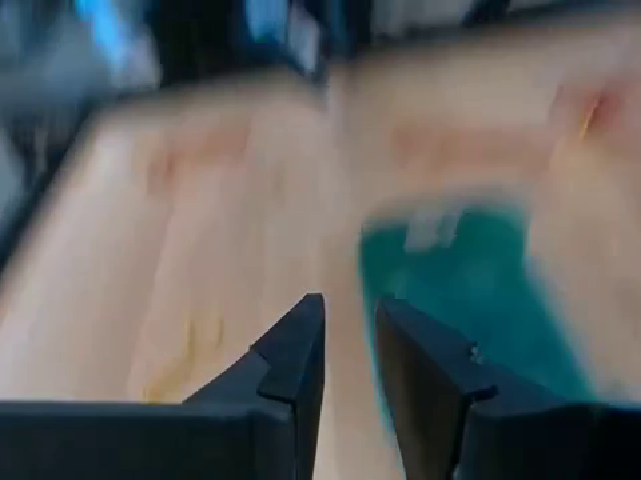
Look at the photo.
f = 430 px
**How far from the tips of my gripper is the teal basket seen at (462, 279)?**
7.7 inches

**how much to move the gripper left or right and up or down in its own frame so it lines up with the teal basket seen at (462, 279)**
3.4 inches right and 2.5 inches down

